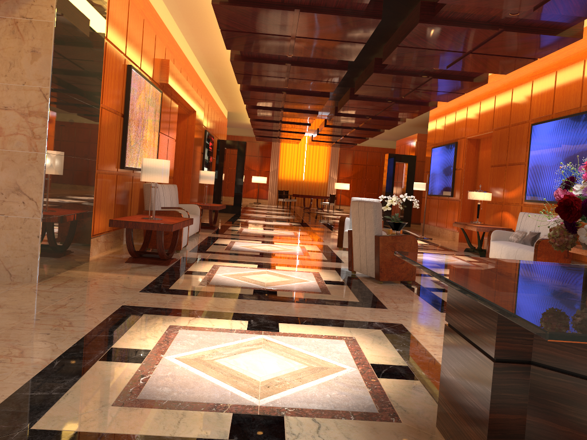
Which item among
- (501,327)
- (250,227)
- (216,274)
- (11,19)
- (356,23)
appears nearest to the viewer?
(501,327)

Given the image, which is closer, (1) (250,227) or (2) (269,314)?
(2) (269,314)

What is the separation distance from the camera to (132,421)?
2.19 m

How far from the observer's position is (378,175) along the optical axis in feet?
96.0

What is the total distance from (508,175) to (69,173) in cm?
843

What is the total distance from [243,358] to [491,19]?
545 cm

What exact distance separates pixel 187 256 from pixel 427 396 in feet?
15.8

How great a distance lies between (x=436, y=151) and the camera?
1484 centimetres

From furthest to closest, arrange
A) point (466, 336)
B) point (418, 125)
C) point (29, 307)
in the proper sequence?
point (418, 125) > point (29, 307) > point (466, 336)

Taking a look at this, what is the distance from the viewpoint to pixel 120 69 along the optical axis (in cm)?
677

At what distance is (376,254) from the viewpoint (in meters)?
5.97

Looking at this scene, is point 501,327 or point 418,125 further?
point 418,125

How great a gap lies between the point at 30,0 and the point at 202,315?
127 inches

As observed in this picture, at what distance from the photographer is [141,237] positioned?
343 inches

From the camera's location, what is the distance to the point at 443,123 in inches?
574

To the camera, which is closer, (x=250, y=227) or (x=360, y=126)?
(x=250, y=227)

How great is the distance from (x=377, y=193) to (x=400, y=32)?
22188 mm

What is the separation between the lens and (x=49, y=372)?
264 centimetres

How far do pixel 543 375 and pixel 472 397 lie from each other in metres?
0.30

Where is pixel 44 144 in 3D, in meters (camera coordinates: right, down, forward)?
(-2.27, -0.50, 4.63)

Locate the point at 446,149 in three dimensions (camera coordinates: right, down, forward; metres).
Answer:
(4.22, -1.39, 14.02)

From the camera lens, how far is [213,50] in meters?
12.2

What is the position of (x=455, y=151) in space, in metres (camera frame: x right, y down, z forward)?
(4.24, -1.26, 13.31)
